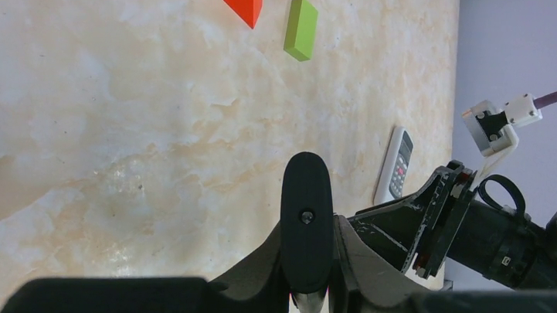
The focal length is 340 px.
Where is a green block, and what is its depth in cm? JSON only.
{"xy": [303, 15], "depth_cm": 30.5}
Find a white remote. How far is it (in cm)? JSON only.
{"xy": [401, 145], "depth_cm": 49.2}
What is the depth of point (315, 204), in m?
0.091
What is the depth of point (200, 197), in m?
0.244
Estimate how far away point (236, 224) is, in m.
0.274
